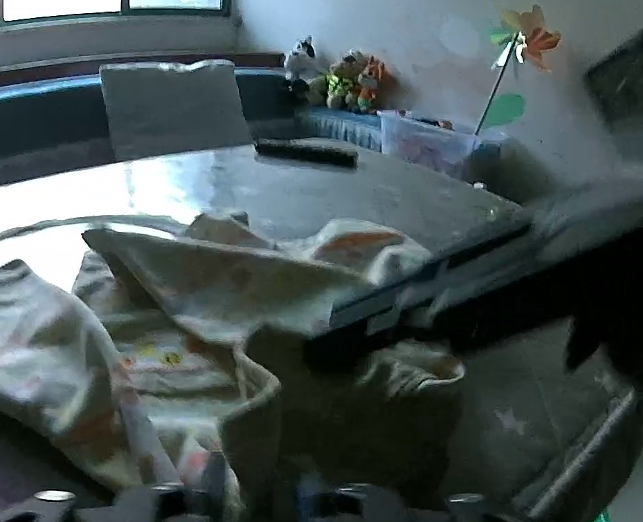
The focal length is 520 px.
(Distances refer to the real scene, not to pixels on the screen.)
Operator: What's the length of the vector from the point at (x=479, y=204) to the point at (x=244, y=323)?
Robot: The point at (x=244, y=323) lies at a distance from the point at (x=479, y=204) of about 49.2 centimeters.
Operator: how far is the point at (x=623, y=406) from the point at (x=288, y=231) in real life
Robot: A string stretched from the point at (x=288, y=231) to the point at (x=623, y=406) would measure 35.4 centimeters.
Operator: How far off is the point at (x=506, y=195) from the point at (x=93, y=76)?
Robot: The point at (x=506, y=195) lies at a distance from the point at (x=93, y=76) of about 180.0 centimeters.
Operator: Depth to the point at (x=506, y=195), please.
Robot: The point at (x=506, y=195) has a depth from the camera of 191.5 centimeters.
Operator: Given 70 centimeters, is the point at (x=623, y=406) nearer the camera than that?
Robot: yep
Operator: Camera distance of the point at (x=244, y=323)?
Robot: The depth of the point at (x=244, y=323) is 32.9 centimeters.
